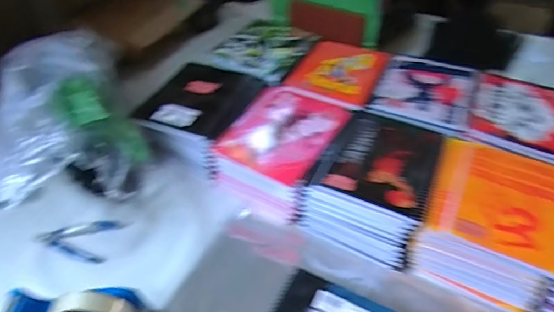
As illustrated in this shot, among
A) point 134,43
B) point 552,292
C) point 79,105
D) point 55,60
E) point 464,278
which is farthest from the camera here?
point 134,43

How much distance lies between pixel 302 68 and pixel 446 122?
11.59 inches

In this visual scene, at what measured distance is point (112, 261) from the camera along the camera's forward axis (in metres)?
0.592

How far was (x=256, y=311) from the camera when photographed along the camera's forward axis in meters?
0.534

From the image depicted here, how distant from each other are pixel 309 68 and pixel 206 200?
33.3 cm

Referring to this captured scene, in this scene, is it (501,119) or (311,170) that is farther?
(501,119)

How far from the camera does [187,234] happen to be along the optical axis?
0.626 m

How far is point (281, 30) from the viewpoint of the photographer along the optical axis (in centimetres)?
88.8

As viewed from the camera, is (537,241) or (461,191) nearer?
(537,241)

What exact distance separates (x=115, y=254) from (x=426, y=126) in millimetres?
537

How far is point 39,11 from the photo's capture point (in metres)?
1.031

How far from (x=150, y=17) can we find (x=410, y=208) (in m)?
0.838

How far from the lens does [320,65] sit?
2.605 ft

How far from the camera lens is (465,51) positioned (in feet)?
5.358

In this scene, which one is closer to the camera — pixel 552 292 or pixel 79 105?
pixel 552 292

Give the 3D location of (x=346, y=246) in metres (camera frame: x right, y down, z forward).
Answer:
(0.105, 0.136, 0.590)

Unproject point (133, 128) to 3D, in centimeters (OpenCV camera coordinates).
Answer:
(-24.3, -4.7, 66.5)

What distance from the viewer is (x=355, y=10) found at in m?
0.874

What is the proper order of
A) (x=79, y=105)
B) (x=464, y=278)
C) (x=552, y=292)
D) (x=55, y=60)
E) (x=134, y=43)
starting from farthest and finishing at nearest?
(x=134, y=43) > (x=55, y=60) > (x=79, y=105) > (x=464, y=278) > (x=552, y=292)

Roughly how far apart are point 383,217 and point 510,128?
28.4cm

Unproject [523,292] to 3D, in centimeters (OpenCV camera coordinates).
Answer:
(31.1, 17.3, 49.5)

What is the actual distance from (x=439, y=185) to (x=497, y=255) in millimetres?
116

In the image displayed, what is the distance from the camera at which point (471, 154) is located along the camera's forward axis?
59.4 cm
